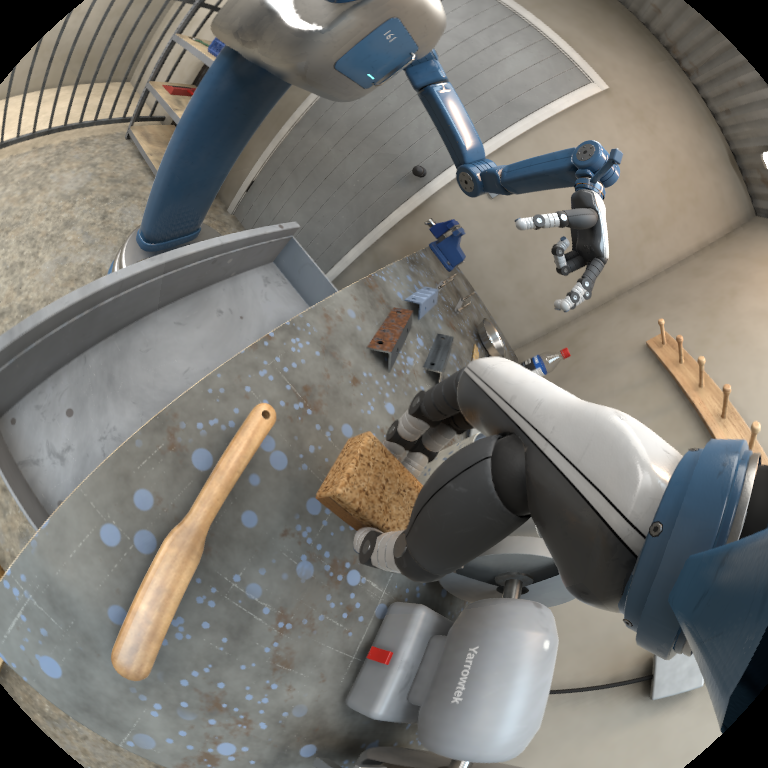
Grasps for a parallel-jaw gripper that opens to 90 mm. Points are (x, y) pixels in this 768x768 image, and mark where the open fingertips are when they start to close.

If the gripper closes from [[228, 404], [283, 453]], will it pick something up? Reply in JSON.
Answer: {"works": false, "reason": "off_balance"}

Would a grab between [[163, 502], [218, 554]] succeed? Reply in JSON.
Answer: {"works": true}

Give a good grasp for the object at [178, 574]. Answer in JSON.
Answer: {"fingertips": [[159, 515], [211, 550]]}

